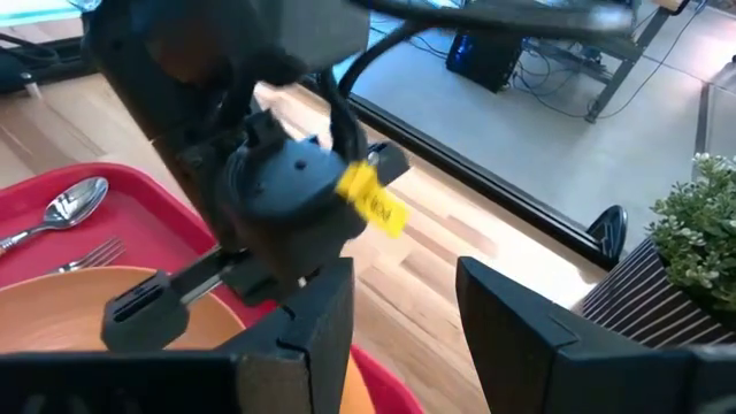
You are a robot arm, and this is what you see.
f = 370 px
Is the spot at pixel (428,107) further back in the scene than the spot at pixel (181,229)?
Yep
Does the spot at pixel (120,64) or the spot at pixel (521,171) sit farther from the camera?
The spot at pixel (521,171)
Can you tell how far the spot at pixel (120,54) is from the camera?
Approximately 0.153 m
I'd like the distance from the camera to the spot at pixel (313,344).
Approximately 0.061 m
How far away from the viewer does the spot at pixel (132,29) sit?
Approximately 0.149 m
